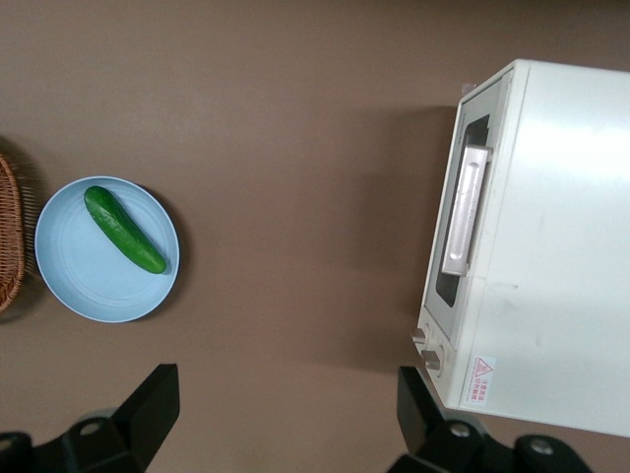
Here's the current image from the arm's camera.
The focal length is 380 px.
the plate @ (x=106, y=248) distance from the knobs @ (x=432, y=363) - 504 millimeters.
camera range to the knobs @ (x=432, y=363) - 437 millimeters.
farthest of the plate @ (x=106, y=248) and point (x=446, y=324) - The plate @ (x=106, y=248).
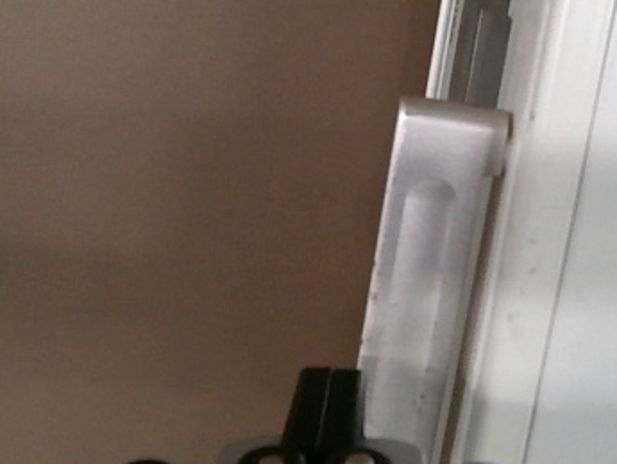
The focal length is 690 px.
the door @ (x=510, y=88) distance from the handle @ (x=428, y=251) - 44 millimeters.
camera range to the door @ (x=510, y=88) - 158 millimeters.
farthest of point (x=269, y=357) and the handle @ (x=428, y=251) - Point (x=269, y=357).
